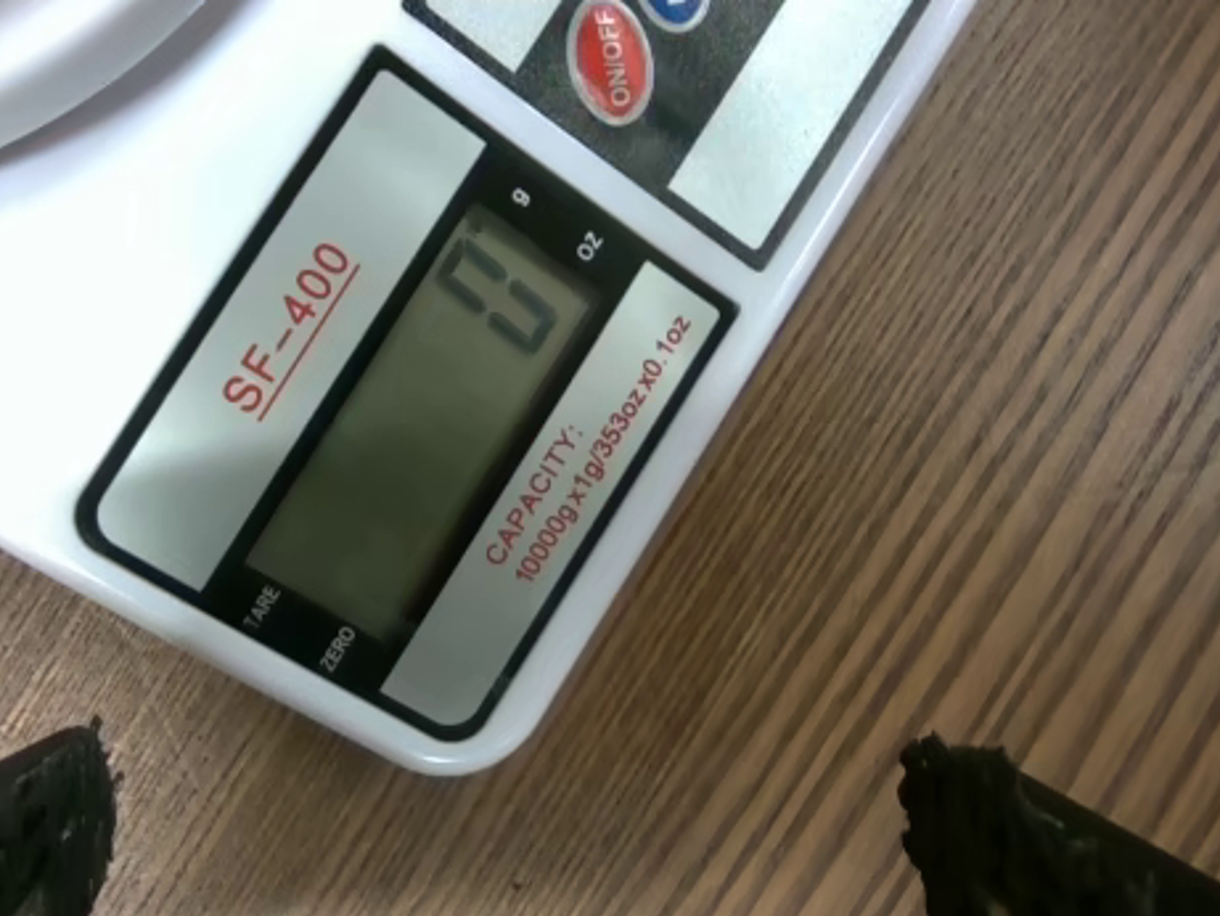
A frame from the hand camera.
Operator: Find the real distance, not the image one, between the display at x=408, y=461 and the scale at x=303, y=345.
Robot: ~1.9 centimeters
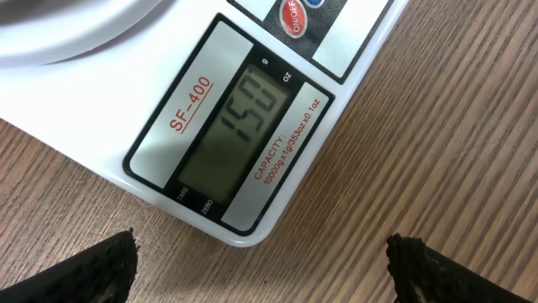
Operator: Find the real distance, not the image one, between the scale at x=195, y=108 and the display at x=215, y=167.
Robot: ~2.3 centimeters
